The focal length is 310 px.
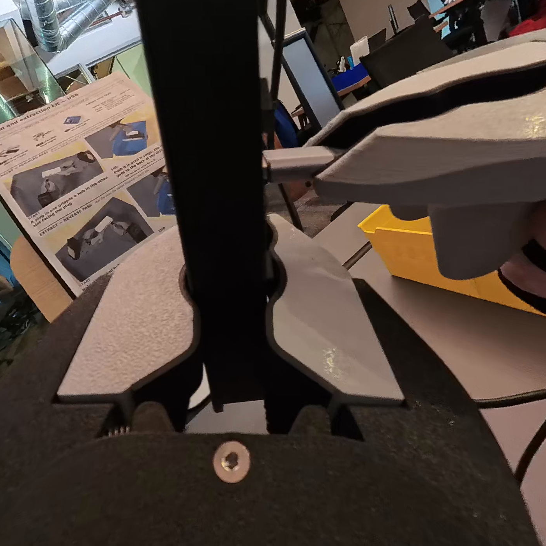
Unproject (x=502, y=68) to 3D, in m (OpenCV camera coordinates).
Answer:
(0.071, -0.065, 0.102)

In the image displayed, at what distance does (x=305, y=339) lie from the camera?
78 mm

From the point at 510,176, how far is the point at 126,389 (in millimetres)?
98

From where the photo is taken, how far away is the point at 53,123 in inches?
17.94

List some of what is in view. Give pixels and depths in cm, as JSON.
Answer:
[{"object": "plug shell", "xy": [297, 165], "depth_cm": 9.6}]

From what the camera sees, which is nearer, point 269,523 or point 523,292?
point 269,523

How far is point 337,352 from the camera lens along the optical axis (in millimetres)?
76

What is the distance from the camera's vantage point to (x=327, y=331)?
8.1 cm

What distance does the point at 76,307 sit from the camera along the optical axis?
0.08 meters

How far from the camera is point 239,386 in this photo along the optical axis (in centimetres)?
10.5

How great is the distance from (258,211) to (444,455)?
57mm

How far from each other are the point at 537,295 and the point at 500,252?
6.0 cm

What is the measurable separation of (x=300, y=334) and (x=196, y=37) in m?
0.07

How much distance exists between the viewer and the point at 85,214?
1.360ft

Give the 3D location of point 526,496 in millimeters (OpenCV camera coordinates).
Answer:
(179, 158, 270)

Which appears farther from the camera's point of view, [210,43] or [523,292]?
[523,292]

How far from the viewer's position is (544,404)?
1.013ft
